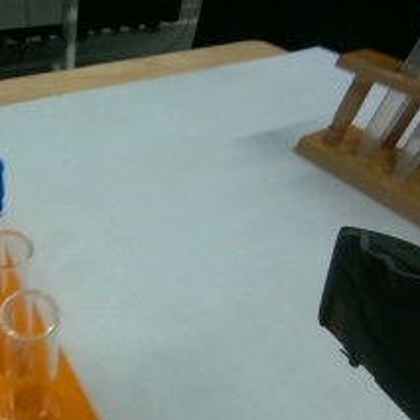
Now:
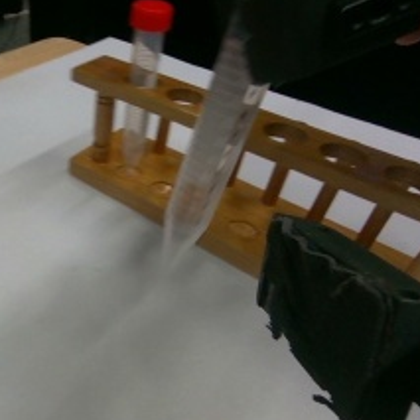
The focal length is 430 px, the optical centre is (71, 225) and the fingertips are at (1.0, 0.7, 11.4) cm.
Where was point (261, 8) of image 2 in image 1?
out of view
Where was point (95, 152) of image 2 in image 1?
[328, 135]
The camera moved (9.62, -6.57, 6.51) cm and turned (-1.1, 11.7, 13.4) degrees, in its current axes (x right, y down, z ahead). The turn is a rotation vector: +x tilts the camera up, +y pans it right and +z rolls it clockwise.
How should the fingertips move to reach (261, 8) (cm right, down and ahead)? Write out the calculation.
Match in image 1: out of view, so can't triangulate
Depth: about 9.9 cm
Right of the camera = (x - centre x) * depth / focal length = (261 - 71) * 9.9 / 430 = 4.4 cm
Down from the camera = (y - centre y) * depth / focal length = (8 - 225) * 9.9 / 430 = -5.0 cm
Offset = (right, down, depth) - fingertips = (4.4, -5.0, 9.9) - (1.0, 0.7, 11.4) = (3.4, -5.7, -1.5) cm
Between the fingers? no
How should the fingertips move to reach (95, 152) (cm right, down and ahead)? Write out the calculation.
Match in image 1: (328, 135)
Lens distortion: small
Without the rotation = (328, 135) rotated by (1.1, -11.7, -13.4) degrees = (197, 92)
Disparity in x = 197 - 95 = 102 px
Pixels from centre = 197 - 71 = 126 px
Depth = (focal length * move right - pixels from centre * move ahead) / disparity = (430 * 9.62 - 126 * 6.51) / 102 = (4136.6 - 820.26) / 102 = 3316.34 / 102 = 32.5 cm
Right of the camera = (x - centre x) * depth / focal length = (95 - 71) * 32.5 / 430 = 1.8 cm
Down from the camera = (y - centre y) * depth / focal length = (152 - 225) * 32.5 / 430 = -5.5 cm
Offset = (right, down, depth) - fingertips = (1.8, -5.5, 32.5) - (1.0, 0.7, 11.4) = (0.8, -6.2, 21.1) cm
Between the fingers? no
